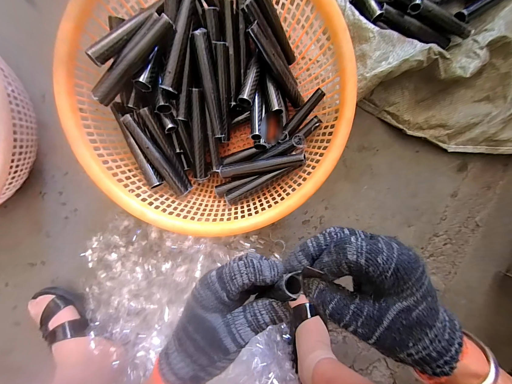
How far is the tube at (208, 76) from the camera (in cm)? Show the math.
Endpoints: (198, 28), (219, 137)
Actual size ≈ 17.4 cm
Size in pixels = √((219 − 198)² + (137 − 28)²) = 111 px
Focal length ≈ 230 px
Distance = focal length × actual size / size in pixels = 230 × 17.4 / 111 = 36.1 cm
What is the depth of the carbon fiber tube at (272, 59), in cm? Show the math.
Endpoints: (252, 24), (301, 106)
Actual size ≈ 16.0 cm
Size in pixels = √((301 − 252)² + (106 − 24)²) = 96 px
Distance = focal length × actual size / size in pixels = 230 × 16.0 / 96 = 38.3 cm
